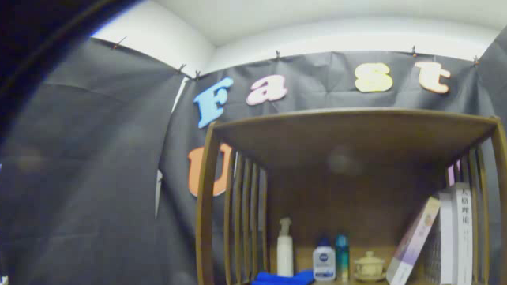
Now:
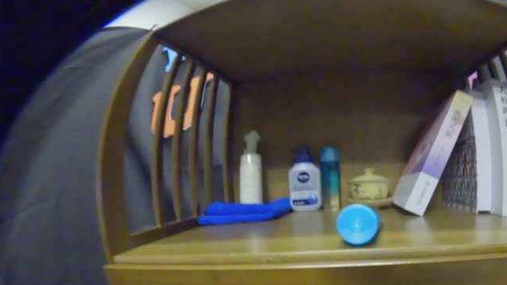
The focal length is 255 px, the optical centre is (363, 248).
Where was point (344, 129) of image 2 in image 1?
[353, 219]
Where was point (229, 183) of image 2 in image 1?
[267, 254]
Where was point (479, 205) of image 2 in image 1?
[442, 281]
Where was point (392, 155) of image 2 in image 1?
[387, 239]
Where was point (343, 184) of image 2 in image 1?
[351, 263]
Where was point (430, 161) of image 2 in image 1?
[408, 253]
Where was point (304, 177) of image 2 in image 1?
[324, 257]
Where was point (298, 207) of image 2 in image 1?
[319, 278]
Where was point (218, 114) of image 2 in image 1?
[260, 198]
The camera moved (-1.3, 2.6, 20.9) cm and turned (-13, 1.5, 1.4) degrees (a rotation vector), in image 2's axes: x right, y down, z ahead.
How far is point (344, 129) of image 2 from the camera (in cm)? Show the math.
Same point in image 1: (353, 219)
Lens distortion: too large to triangulate
Depth by eye ~ 46.6 cm
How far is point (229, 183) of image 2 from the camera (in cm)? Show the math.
Same point in image 1: (267, 254)
Lens distortion: too large to triangulate
Depth by eye ~ 46.8 cm
